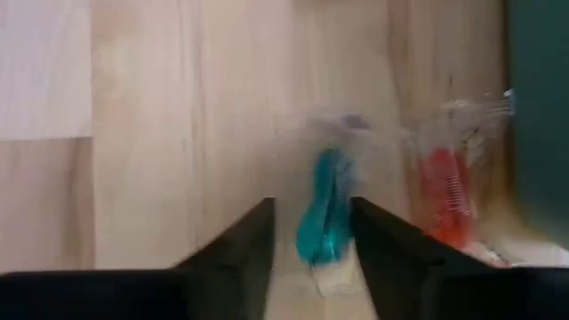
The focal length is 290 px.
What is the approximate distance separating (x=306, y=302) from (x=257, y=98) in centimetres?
8.3

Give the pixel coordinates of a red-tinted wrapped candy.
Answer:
(442, 196)

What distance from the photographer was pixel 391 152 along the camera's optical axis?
116 mm

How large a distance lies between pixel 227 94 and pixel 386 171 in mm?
71

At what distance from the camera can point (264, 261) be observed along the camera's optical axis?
7.9cm

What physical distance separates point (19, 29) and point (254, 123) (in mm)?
100

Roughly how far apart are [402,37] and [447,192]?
0.065 m

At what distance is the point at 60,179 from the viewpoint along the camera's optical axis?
11.1 centimetres

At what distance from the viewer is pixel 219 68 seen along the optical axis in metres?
0.115

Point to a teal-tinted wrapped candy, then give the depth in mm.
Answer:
(322,218), 109 mm

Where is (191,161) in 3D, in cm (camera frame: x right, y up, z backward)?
(-3.9, 0.0, -11.3)

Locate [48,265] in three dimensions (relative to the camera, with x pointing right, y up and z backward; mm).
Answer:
(-93, -40, -110)

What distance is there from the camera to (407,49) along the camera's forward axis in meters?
0.118

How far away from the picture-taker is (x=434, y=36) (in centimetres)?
11.9

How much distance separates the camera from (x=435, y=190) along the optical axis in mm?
113

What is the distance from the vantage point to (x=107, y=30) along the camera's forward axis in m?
0.115
